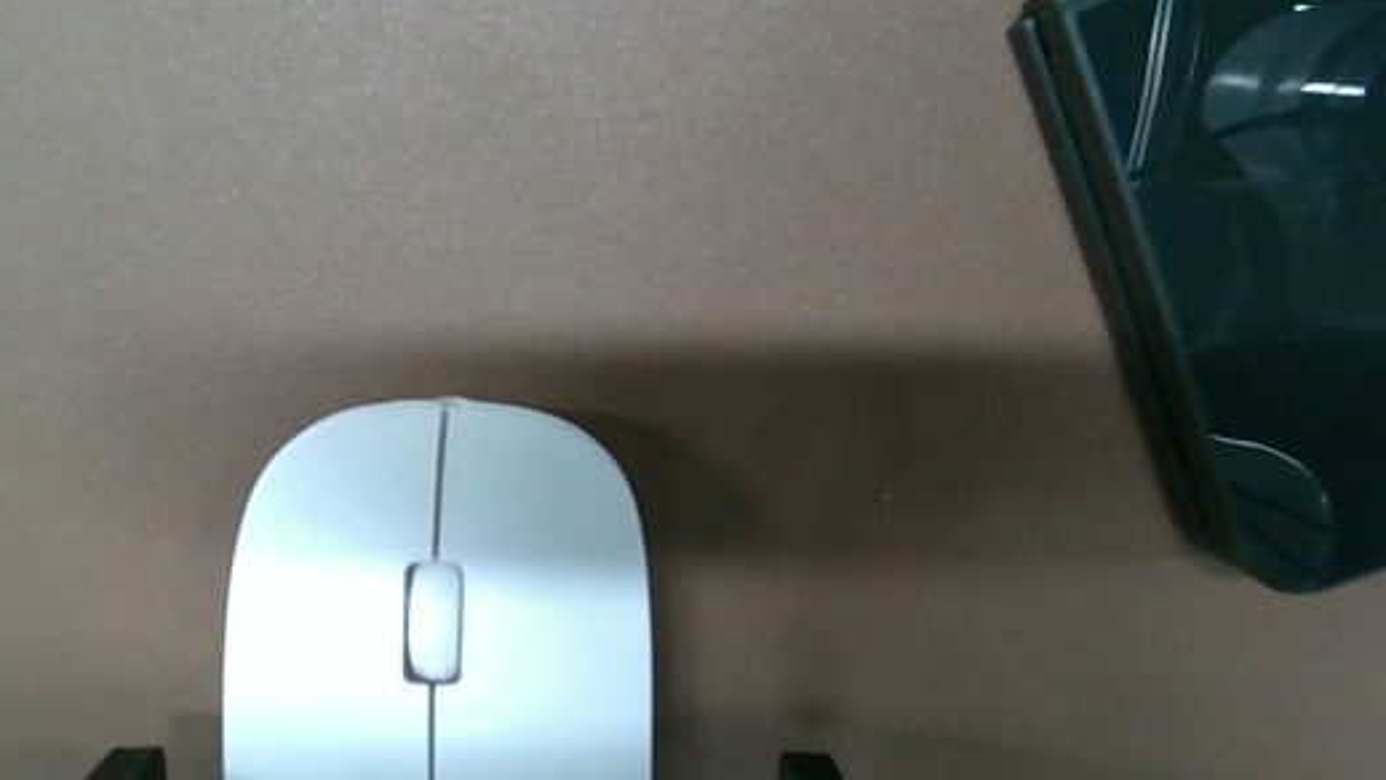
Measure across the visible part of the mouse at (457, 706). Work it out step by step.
Actual size ≈ 5.6 cm
Edge pixels: (222, 706), (650, 706)
Size in pixels = 650 − 222 = 428 px
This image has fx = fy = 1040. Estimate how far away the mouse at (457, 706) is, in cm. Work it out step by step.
Depth = focal length × actual size ÷ size in pixels = 1040 × 5.6 ÷ 428 = 13.6 cm
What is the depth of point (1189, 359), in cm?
13.6
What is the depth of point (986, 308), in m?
0.144
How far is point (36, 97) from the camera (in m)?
0.145
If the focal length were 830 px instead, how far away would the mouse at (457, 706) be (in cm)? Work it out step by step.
Depth = focal length × actual size ÷ size in pixels = 830 × 5.6 ÷ 428 = 10.9 cm
